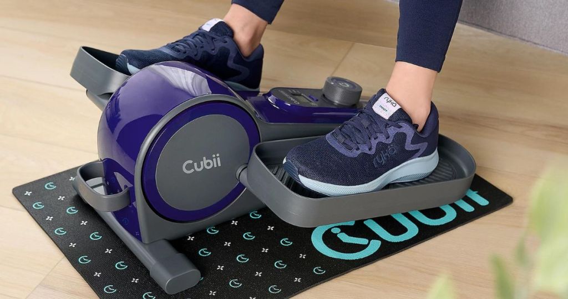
Question: What distance separates the purple machine body at pixel [157, 105] from the camera (meters)? Number only.
Answer: 1.25

Question: Camera distance of the navy blue sneaker at pixel [368, 151] (meters)? Number only.
Answer: 1.36

Question: How far does the seated elliptical machine at pixel [221, 158] lie from the point of view of this shot (meters)? Number only.
Answer: 1.32

Question: What's nearer the camera in this picture, the surface at [541, 148] or the surface at [133, 233]?
Answer: surface at [133, 233]

